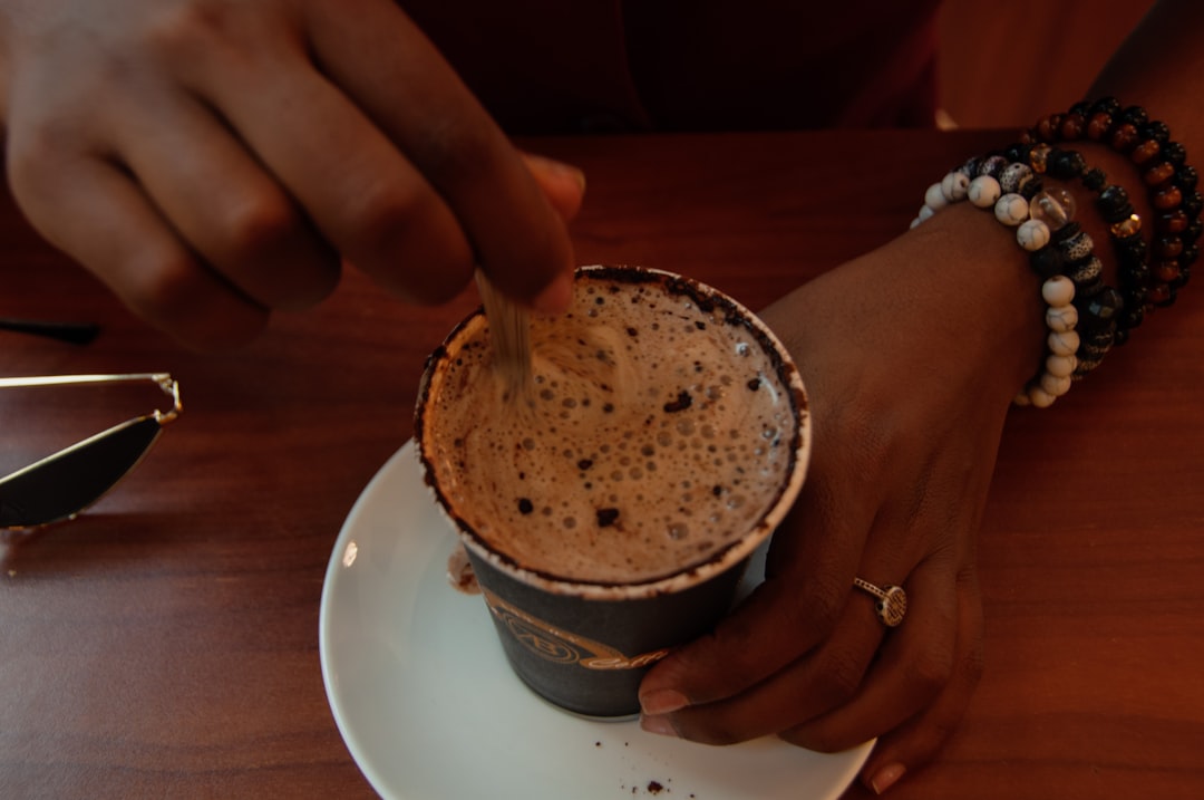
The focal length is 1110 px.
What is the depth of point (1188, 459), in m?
0.312
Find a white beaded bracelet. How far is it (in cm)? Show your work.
Position in the image: (1032, 241)
Edge pixels: (989, 160), (1068, 391)
Size in the image = √((1068 - 989)² + (391 - 160)²) = 244 px
True size ≈ 6.7 cm
Depth = focal length × true size / size in the image = 1110 × 6.7 / 244 = 30.5 cm
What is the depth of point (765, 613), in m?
0.237
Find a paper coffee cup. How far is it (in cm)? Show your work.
Position in the image: (613, 476)
Edge pixels: (533, 690), (686, 277)
Size in the image = √((686 - 533)² + (690 - 277)²) = 440 px
True size ≈ 9.5 cm
Depth = focal length × true size / size in the image = 1110 × 9.5 / 440 = 24.0 cm
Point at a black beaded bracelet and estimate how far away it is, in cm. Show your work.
Position in the image: (1048, 254)
Edge pixels: (1002, 153), (1091, 367)
Size in the image = √((1091 - 1002)² + (367 - 153)²) = 232 px
True size ≈ 6.3 cm
Depth = focal length × true size / size in the image = 1110 × 6.3 / 232 = 30.1 cm
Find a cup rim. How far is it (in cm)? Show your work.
Position in the image: (689, 571)
Edge pixels: (447, 517), (808, 405)
Size in the image = √((808 - 447)² + (517 - 405)²) = 378 px
True size ≈ 7.3 cm
Depth = focal length × true size / size in the image = 1110 × 7.3 / 378 = 21.4 cm
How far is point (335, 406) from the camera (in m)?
0.331
